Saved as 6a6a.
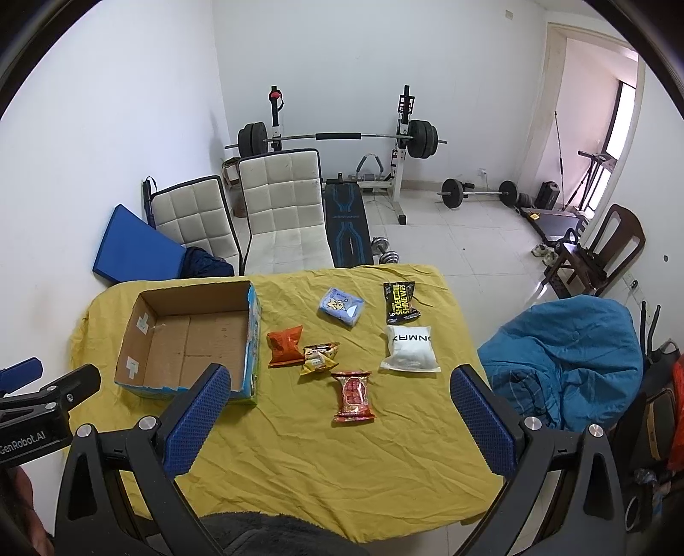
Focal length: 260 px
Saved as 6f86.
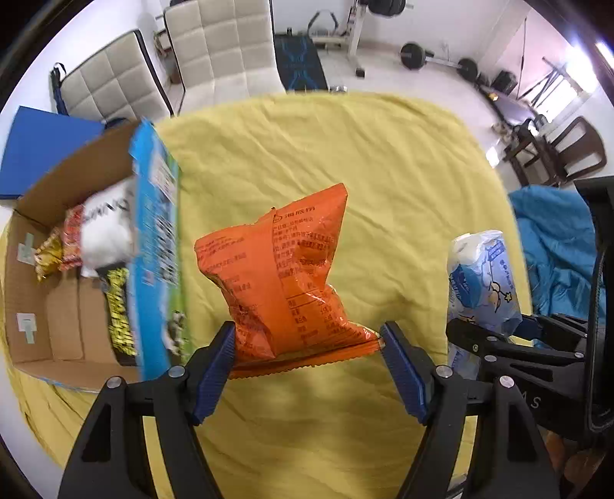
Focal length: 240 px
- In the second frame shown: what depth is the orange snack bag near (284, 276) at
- 10.3 cm or so.
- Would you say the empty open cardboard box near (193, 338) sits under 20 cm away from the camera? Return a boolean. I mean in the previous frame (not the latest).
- False
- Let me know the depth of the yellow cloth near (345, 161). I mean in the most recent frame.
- The depth is 28.7 cm.
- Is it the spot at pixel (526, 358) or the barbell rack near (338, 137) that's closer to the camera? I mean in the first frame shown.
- The spot at pixel (526, 358) is in front.
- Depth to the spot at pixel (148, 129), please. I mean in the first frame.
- I'd estimate 82.4 cm.
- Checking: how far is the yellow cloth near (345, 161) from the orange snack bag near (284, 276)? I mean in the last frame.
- roughly 23.7 cm
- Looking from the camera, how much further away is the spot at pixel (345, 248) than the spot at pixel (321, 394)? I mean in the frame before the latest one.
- Roughly 115.1 cm.
